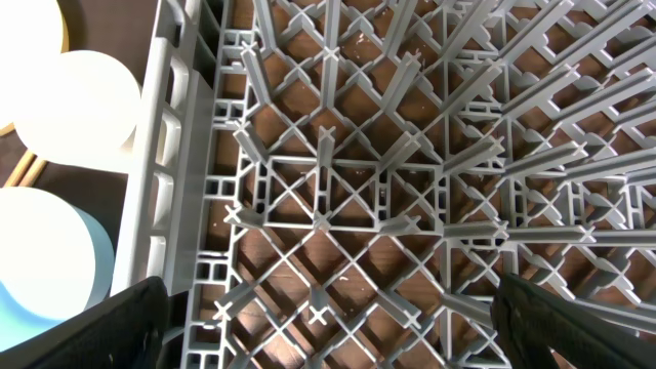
1. left or right of the jaws: the cup near (77, 103)
left
2. Along the line the hand is pointing, how far ahead of the fingertips does the cup near (77, 103) lie?
13.7 cm
3. For the gripper to line up with the cup near (77, 103), what vertical move in the tool frame is needed?
3.1 cm up
